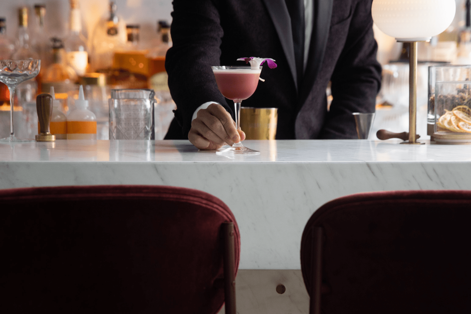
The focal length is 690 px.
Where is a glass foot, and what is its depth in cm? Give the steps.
Position in the image: (237, 150)
Endpoints: (215, 152), (259, 151)
Size in the image = sqrt((259 - 215)^2 + (152 - 151)^2) = 44 px
True size: about 7.2 cm
Depth = focal length * true size / size in the image = 690 * 7.2 / 44 = 112.9 cm
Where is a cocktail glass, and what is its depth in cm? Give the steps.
Position in the image: (237, 93)
Endpoints: (236, 66), (237, 154)
Size in the image = sqrt((237 - 236)^2 + (154 - 66)^2) = 88 px
True size: about 15.0 cm
Depth = focal length * true size / size in the image = 690 * 15.0 / 88 = 117.6 cm
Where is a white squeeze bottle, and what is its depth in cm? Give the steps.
Position in the image: (81, 120)
Endpoints: (81, 85), (81, 139)
Size in the image = 139 - 85 = 54 px
True size: about 11.4 cm
Depth = focal length * true size / size in the image = 690 * 11.4 / 54 = 145.7 cm
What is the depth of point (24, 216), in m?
0.81
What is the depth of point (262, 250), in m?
1.06
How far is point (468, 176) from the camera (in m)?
1.04
